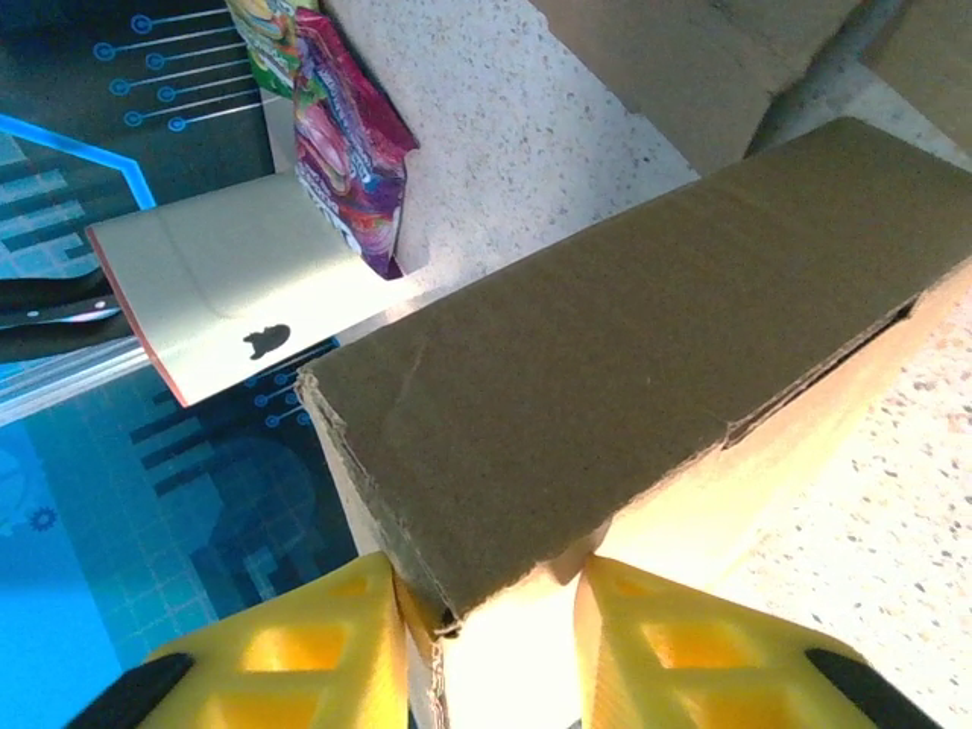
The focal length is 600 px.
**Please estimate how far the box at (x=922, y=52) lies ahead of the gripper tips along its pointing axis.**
9.1 cm forward.

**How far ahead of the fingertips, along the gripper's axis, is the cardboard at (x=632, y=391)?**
1.9 cm forward.

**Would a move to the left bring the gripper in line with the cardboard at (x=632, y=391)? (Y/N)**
N

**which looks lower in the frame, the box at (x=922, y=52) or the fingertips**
The fingertips.

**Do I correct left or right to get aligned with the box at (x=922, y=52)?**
right

